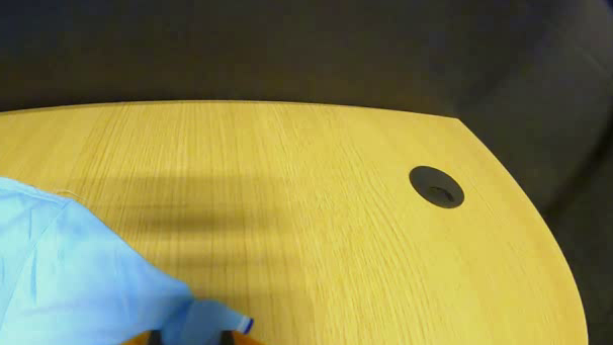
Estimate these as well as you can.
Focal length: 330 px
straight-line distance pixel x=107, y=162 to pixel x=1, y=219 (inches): 3.7
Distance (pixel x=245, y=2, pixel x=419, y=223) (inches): 8.8
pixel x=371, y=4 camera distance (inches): 9.6
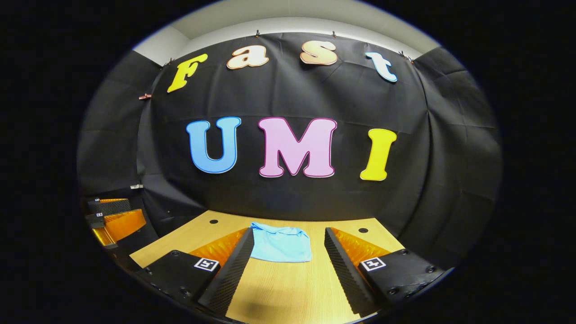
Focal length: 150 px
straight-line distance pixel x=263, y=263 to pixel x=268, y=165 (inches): 19.3
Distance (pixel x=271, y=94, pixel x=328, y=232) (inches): 27.7
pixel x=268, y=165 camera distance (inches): 26.7
